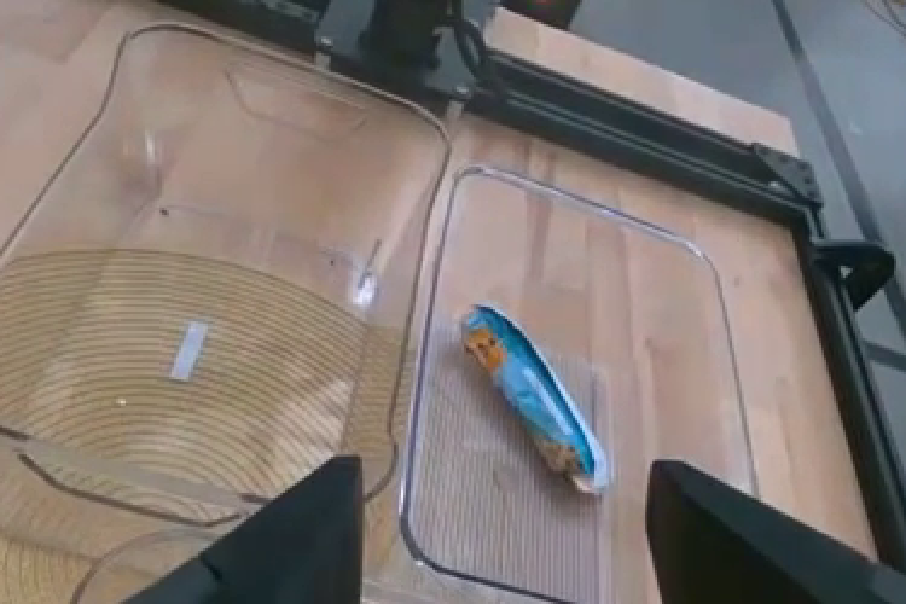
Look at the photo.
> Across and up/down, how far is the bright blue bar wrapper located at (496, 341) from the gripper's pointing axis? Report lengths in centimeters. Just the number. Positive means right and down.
2.6, 7.8
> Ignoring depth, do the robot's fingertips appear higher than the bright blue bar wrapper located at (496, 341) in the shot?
no
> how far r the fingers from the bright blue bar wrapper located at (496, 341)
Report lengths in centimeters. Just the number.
33.6
